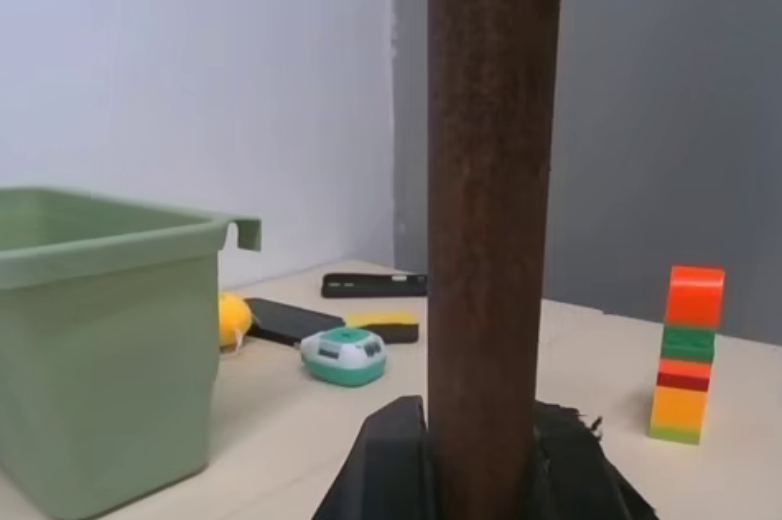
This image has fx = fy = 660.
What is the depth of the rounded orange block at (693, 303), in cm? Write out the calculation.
True size ≈ 3.8 cm
Opposite edges: (692, 327), (697, 266)
Apparent size = √((697 − 692)² + (327 − 266)²) = 61 px
Depth = focal length × true size ÷ apparent size = 660 × 3.8 ÷ 61 = 41.1 cm
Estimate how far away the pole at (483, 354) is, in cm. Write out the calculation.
True size ≈ 1.1 cm
Opposite edges: (430, 353), (536, 356)
Apparent size = √((536 − 430)² + (356 − 353)²) = 106 px
Depth = focal length × true size ÷ apparent size = 660 × 1.1 ÷ 106 = 6.8 cm
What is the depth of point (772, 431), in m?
0.426
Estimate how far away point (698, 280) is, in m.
0.395
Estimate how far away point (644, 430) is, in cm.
43.0
